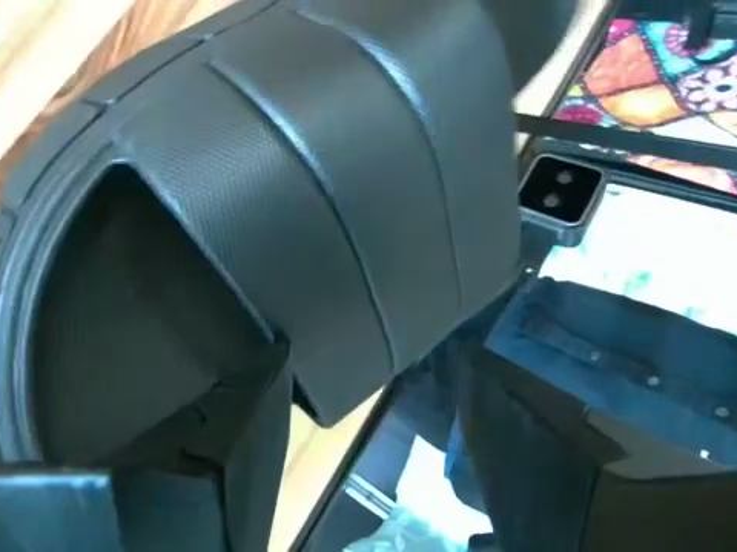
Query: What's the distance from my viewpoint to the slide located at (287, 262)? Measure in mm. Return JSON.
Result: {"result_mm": 108}
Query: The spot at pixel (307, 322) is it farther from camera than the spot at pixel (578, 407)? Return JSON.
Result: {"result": true}
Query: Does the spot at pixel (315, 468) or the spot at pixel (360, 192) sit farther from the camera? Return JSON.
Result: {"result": "spot at pixel (315, 468)"}
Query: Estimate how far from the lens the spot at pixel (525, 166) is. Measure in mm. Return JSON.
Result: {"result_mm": 322}
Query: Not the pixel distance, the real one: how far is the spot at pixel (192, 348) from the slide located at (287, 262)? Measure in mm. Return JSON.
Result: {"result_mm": 40}
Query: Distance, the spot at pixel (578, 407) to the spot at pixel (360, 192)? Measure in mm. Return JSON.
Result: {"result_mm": 61}
